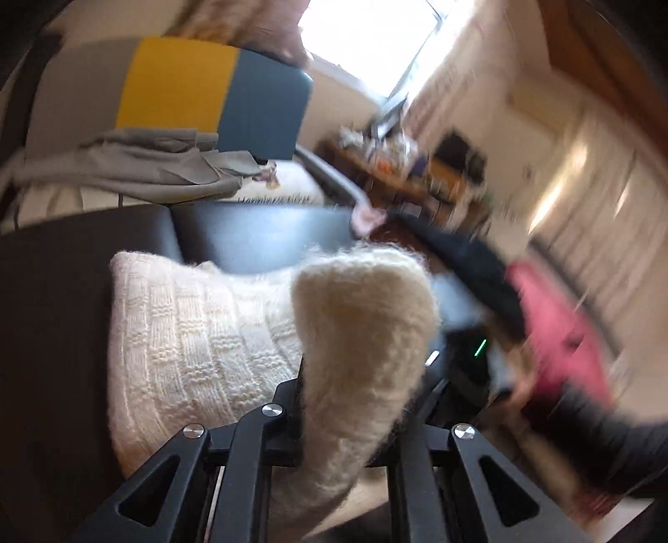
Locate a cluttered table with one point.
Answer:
(418, 167)

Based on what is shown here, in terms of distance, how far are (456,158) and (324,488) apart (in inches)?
113.75

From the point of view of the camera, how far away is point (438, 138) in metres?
1.95

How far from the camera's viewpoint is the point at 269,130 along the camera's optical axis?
34.29 inches

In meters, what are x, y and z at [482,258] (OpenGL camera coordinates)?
(0.345, 0.070, -0.498)

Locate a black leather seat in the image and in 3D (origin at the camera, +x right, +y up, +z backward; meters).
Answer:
[259,238], at (-0.115, 0.084, -0.407)

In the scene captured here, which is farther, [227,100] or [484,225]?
[484,225]

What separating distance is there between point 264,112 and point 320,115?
557mm

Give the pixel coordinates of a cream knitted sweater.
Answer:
(201, 334)

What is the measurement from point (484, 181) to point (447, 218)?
94.2 cm

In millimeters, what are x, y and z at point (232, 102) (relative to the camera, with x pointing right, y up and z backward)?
(-349, 679, -698)

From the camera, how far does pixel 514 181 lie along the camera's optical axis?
7.430 ft

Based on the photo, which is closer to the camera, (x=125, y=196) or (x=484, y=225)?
(x=125, y=196)

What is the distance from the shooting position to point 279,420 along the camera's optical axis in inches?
3.01

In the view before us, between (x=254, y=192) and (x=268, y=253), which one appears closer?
(x=268, y=253)

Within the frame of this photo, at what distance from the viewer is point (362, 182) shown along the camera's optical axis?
1355 millimetres

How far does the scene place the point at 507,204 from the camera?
7.843 ft

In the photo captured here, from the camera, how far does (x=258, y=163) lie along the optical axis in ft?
2.60

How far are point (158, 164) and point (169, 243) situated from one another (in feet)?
1.47

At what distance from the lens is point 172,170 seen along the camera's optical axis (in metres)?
0.57

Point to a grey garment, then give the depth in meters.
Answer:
[146, 167], 0.501 meters
